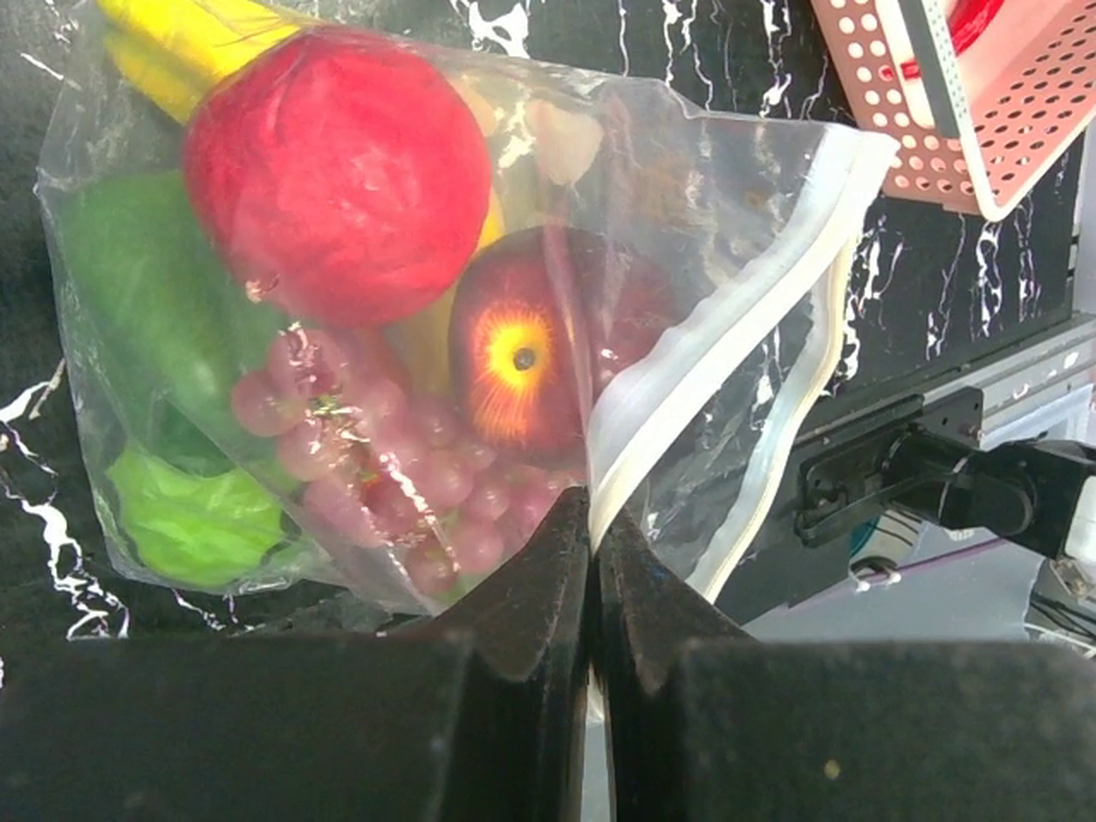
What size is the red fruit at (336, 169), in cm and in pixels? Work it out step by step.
True span ≈ 7.0 cm
Endpoints: (259, 58), (427, 301)
Span in the image = √((427 - 259)² + (301 - 58)²) = 295 px
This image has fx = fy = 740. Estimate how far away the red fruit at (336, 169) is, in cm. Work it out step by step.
Depth = focal length × true span / span in the image = 740 × 7.0 / 295 = 17.6 cm
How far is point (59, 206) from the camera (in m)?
0.257
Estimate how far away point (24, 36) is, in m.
0.244
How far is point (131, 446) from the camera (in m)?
0.242
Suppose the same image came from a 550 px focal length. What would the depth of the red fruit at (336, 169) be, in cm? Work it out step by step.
Depth = focal length × true span / span in the image = 550 × 7.0 / 295 = 13.1 cm
